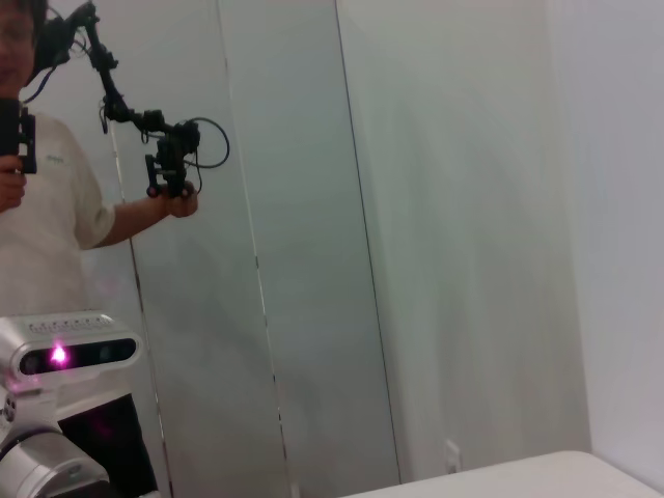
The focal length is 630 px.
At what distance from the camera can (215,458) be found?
6.391 ft

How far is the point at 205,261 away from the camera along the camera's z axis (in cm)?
194.1

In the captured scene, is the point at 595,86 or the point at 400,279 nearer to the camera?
the point at 595,86

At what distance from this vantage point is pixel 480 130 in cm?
121.3

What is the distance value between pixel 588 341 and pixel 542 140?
1.326 ft

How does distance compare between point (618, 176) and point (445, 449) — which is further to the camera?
point (445, 449)

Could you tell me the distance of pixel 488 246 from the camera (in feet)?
4.13

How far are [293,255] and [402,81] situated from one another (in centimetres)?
67.9

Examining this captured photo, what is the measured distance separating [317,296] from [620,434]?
133.4 cm

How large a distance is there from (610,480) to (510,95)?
65.6cm

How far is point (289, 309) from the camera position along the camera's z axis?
197.9 centimetres

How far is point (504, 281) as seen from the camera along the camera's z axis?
1.22 m

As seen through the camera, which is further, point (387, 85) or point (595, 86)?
point (387, 85)

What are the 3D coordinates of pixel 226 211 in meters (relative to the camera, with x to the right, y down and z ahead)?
(-0.349, -0.123, 1.952)

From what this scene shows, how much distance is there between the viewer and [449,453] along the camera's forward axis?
5.334 feet

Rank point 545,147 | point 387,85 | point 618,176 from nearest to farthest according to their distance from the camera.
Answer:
1. point 618,176
2. point 545,147
3. point 387,85

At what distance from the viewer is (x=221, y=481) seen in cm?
195.1

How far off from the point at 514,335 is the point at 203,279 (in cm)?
104.6

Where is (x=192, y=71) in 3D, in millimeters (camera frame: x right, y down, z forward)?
(-450, -552, 1940)

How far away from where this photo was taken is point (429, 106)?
1.42 metres

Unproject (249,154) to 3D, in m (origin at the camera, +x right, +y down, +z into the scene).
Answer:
(-0.280, -0.302, 1.966)

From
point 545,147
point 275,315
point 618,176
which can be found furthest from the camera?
point 275,315

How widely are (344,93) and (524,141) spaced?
101.9 cm
